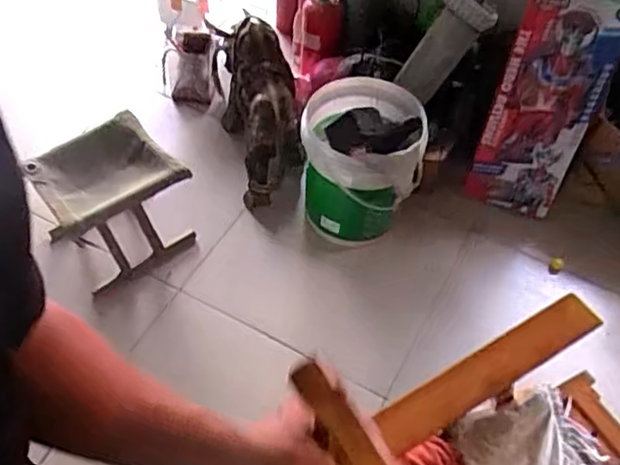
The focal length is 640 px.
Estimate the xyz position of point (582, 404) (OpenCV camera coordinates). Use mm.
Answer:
(491, 309, 1155)

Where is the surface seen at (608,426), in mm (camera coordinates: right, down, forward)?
(523, 340, 1124)

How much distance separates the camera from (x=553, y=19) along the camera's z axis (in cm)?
152.0

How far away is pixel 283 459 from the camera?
546 mm

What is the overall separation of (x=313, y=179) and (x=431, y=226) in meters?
0.399

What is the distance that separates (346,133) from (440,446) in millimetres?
748

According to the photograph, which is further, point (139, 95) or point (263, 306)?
point (139, 95)

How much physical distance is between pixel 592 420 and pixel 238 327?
846 mm

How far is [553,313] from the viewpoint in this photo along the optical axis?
0.984m

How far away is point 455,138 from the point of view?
1806 mm

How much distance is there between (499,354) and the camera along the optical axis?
956mm

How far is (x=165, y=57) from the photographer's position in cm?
194.5

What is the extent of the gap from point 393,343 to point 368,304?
0.127 meters

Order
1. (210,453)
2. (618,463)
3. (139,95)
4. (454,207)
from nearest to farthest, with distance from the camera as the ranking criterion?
(210,453) < (618,463) < (454,207) < (139,95)

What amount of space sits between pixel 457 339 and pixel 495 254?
267mm

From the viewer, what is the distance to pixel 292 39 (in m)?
2.060

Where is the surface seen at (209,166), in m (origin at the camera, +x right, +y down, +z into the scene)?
(-0.300, -0.197, 1.915)

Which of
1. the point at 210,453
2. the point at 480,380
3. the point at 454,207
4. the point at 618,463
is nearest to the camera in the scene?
the point at 210,453

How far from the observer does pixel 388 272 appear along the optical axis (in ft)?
6.057

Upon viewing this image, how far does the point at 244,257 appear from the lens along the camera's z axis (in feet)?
5.703

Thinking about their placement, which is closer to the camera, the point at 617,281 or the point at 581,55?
the point at 581,55

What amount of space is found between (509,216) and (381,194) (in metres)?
0.418

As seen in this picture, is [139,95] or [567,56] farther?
[139,95]
